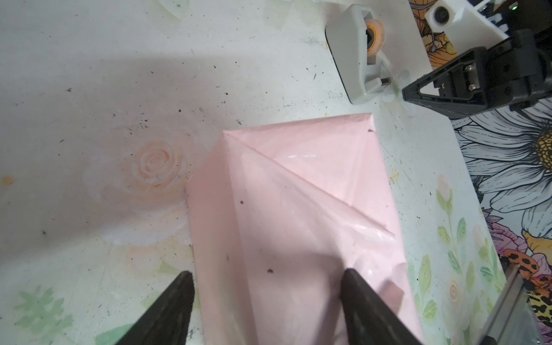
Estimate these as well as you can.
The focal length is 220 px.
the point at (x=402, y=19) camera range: 44.9 centimetres.
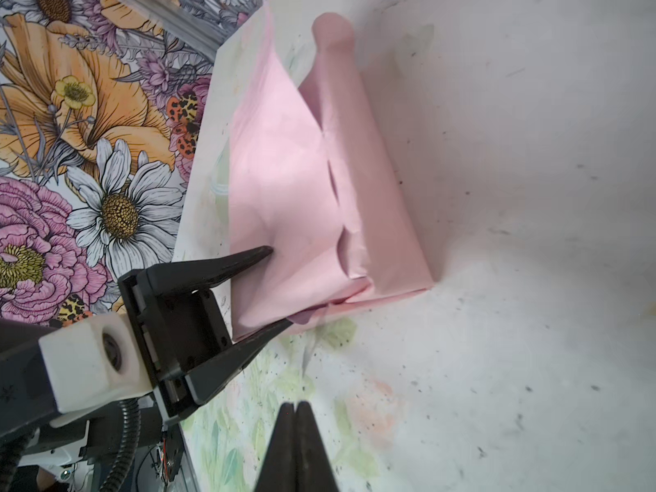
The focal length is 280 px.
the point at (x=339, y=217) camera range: 14.0 centimetres.
